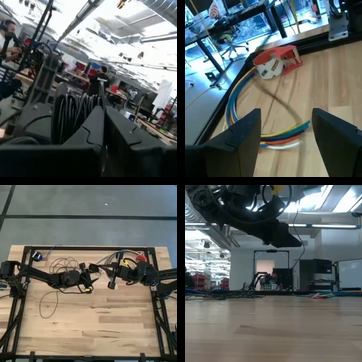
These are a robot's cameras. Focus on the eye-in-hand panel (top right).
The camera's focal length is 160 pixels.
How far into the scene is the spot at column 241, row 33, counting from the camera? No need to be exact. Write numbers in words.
three thousand three hundred seventy millimetres

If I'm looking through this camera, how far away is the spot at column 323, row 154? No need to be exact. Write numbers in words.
eighty-six millimetres

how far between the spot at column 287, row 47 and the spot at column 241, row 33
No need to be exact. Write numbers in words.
three thousand two hundred two millimetres

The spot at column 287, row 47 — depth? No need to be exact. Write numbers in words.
four hundred thirty-eight millimetres

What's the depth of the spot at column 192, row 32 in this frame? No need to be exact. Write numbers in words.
two thousand three hundred ninety-two millimetres

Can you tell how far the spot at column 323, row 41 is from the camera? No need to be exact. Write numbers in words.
four hundred sixty-three millimetres

